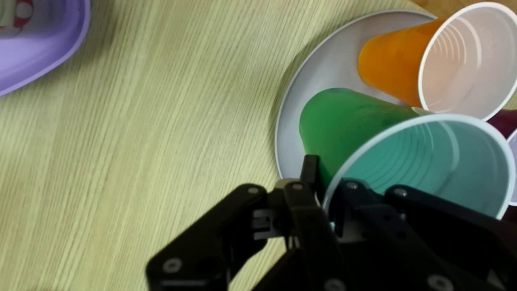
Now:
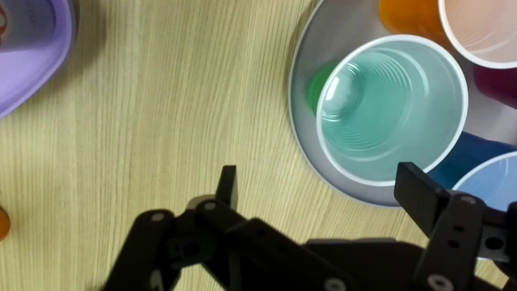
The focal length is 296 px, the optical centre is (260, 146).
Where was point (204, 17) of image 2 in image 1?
[213, 40]
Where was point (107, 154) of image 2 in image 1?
[87, 153]
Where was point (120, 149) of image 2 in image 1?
[103, 150]
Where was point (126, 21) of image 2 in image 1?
[137, 28]
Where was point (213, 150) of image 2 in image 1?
[197, 161]
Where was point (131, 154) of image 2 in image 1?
[112, 156]
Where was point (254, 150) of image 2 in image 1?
[235, 166]
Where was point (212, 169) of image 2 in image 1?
[192, 180]
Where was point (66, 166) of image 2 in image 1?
[36, 161]
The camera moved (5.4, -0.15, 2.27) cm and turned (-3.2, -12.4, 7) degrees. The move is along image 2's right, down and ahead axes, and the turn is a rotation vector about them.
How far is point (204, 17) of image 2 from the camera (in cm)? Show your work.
Same point in image 1: (213, 40)
Lens distortion: small
Without the rotation = (213, 40) rotated by (3.2, 12.4, -7) degrees = (263, 25)
Parallax in x = 263 - 204 = 59 px
Pixels from centre = 263 - 260 = 3 px
Depth = (focal length × move right - pixels from centre × move ahead) / parallax = (296 × 5.4 - 3 × 2.27) / 59 = (1598.4 - 6.81) / 59 = 1591.59 / 59 = 27.0 cm
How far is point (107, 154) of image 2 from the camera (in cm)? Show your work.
Same point in image 1: (87, 153)
Lens distortion: small
Without the rotation = (87, 153) rotated by (3.2, 12.4, -7) degrees = (165, 152)
Parallax in x = 165 - 107 = 58 px
Pixels from centre = 165 - 260 = -95 px
Depth = (focal length × move right - pixels from centre × move ahead) / parallax = (296 × 5.4 - (-95) × 2.27) / 58 = (1598.4 - (-215.65)) / 58 = 1814.05 / 58 = 31.3 cm
